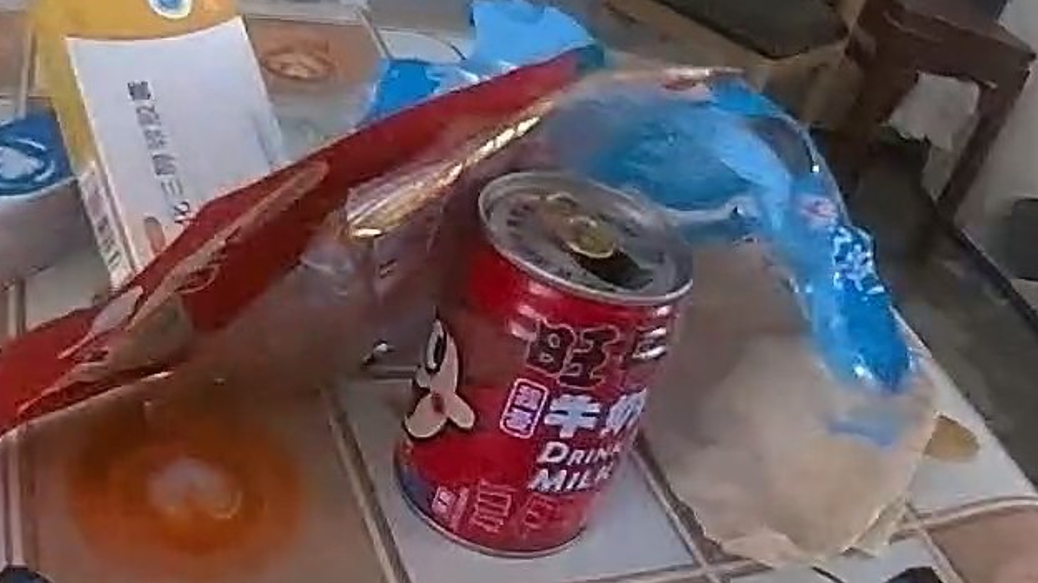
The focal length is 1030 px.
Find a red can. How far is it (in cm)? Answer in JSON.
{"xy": [568, 288], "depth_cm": 23.9}
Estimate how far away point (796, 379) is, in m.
0.323
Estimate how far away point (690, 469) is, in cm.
33.3
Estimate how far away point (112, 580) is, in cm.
24.2
